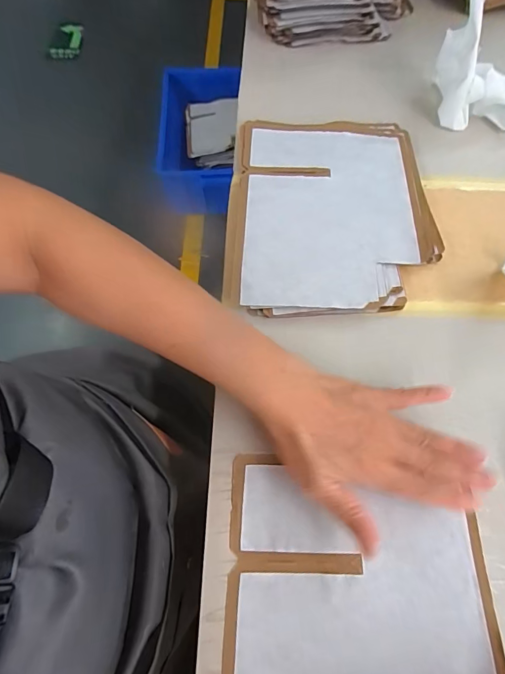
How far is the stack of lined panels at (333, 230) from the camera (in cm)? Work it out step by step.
Edge pixels: (225, 243), (443, 243)
Physical size: about 24.2 cm
Size in the image = 443 - 225 = 218 px
Focal length: about 380 px
Depth = focal length * physical size / size in the image = 380 * 24.2 / 218 = 42.2 cm
